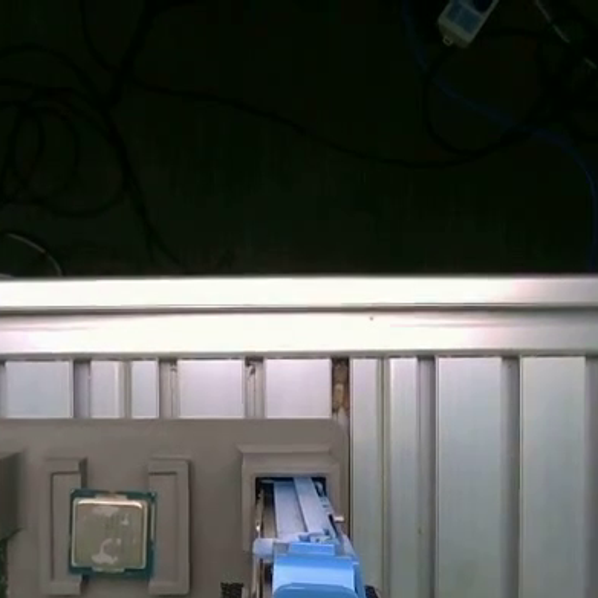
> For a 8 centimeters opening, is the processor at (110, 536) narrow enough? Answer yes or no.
yes
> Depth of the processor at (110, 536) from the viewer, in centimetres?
Maybe 26.2 centimeters.
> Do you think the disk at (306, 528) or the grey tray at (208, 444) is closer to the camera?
The nearer one is the disk.
